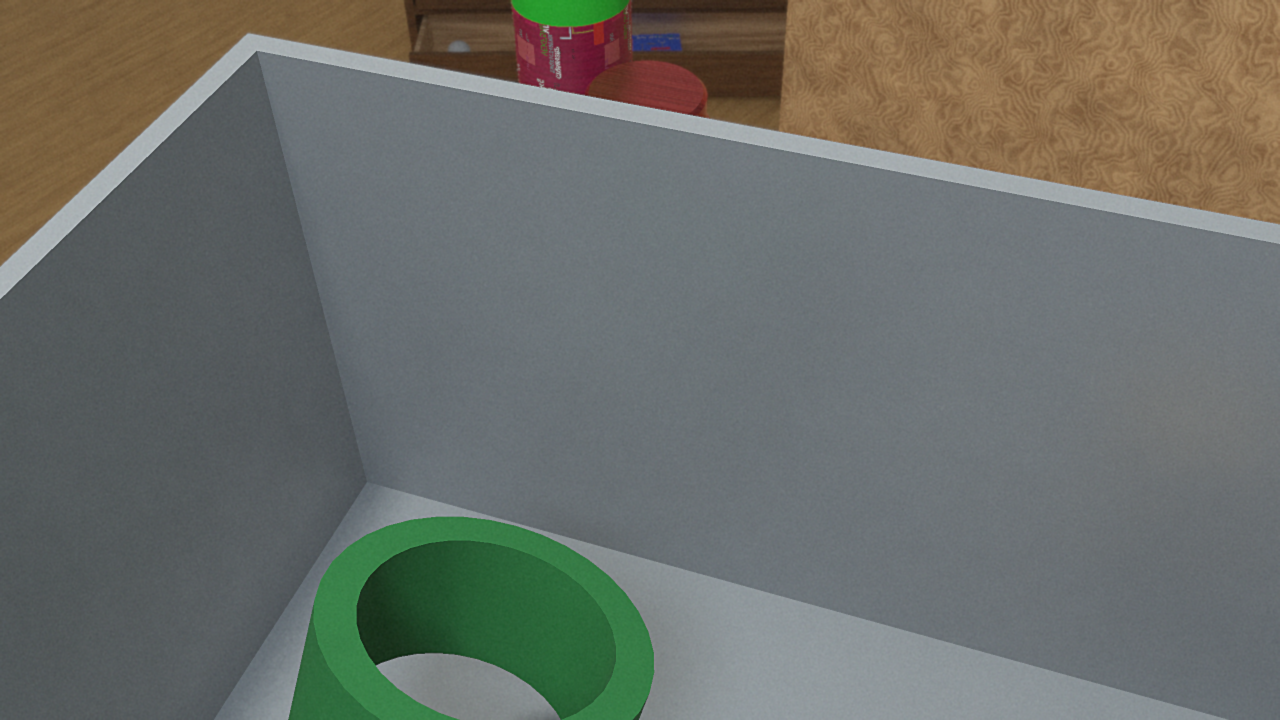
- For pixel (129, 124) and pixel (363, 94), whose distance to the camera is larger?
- pixel (129, 124)
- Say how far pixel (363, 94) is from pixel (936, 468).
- about 228 millimeters
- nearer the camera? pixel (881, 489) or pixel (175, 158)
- pixel (175, 158)
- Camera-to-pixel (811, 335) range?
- about 424 millimeters
